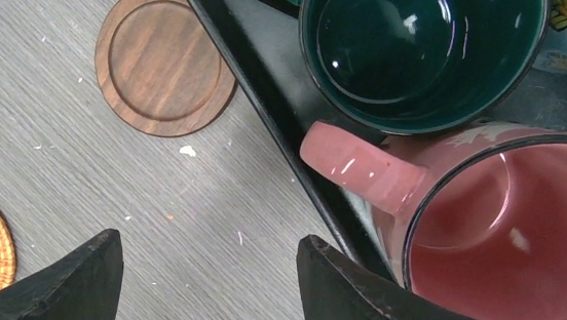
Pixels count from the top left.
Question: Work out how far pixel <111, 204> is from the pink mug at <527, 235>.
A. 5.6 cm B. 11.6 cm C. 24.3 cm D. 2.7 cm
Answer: C

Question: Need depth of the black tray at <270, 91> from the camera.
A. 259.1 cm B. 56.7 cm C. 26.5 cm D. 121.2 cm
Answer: C

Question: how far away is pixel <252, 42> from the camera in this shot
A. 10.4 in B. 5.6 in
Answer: A

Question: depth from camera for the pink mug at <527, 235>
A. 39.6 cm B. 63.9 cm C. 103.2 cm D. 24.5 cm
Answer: D

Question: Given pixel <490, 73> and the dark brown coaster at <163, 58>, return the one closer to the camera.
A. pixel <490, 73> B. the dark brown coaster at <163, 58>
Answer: A

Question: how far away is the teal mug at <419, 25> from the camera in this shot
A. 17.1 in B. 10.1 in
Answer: B

